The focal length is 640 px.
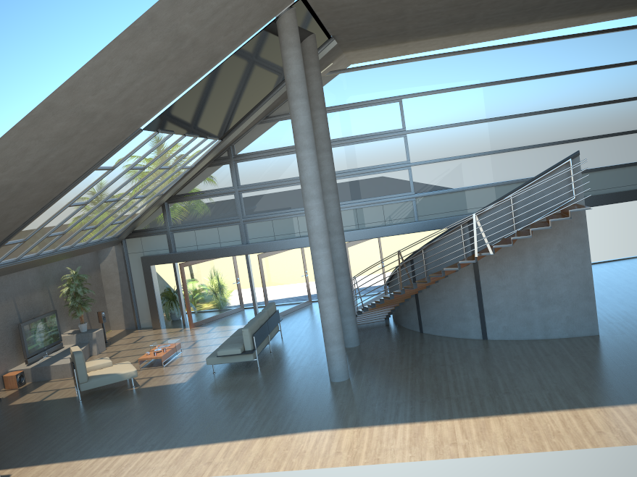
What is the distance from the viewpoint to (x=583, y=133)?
58.1 ft

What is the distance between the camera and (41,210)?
12574 millimetres

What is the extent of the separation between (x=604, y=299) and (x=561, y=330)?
3324mm

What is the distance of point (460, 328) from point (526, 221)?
274cm

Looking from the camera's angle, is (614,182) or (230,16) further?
(614,182)

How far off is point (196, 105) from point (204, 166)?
5.88m

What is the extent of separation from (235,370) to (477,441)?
6521mm

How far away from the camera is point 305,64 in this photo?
45.5 ft

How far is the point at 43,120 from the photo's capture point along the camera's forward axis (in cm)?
914

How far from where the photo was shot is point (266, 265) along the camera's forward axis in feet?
60.5

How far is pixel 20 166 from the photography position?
33.0 ft

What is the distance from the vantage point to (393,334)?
15.0 metres

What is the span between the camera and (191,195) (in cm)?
1900

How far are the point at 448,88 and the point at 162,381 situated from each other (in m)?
10.6

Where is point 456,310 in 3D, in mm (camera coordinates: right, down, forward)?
(2953, 1538, 13767)

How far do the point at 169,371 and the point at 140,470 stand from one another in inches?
208

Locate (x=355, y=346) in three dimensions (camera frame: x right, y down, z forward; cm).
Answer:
(83, 242, 1441)

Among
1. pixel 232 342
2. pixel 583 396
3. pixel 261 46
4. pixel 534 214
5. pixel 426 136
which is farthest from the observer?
pixel 426 136

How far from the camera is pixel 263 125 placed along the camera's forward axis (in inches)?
718

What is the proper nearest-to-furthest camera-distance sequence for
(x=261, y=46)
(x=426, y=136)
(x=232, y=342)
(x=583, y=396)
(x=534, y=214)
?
(x=583, y=396), (x=534, y=214), (x=261, y=46), (x=232, y=342), (x=426, y=136)

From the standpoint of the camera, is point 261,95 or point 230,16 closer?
point 230,16

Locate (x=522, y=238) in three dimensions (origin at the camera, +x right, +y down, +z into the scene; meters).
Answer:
(4.05, 0.00, 12.72)
